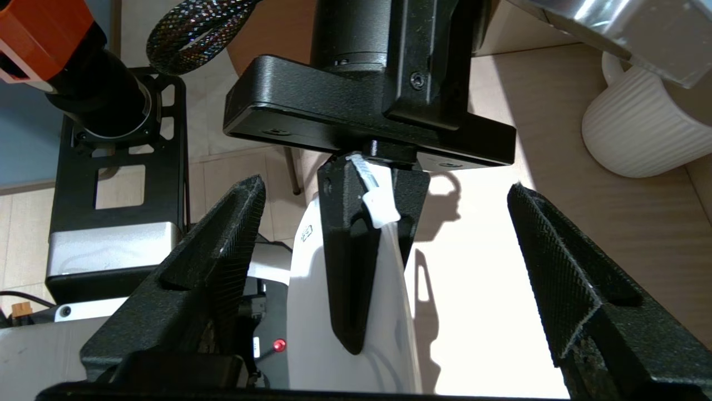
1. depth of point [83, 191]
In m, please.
0.444 m.
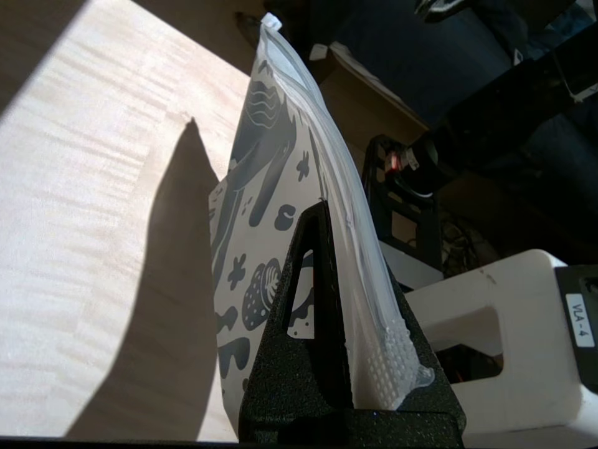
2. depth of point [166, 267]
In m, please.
0.258 m.
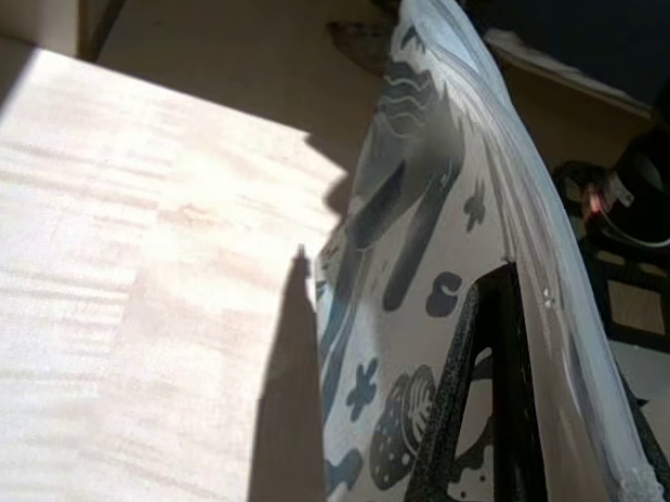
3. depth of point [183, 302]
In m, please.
0.345 m.
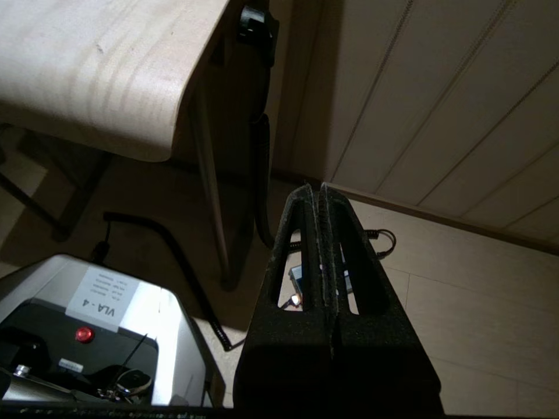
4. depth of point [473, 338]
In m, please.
1.028 m.
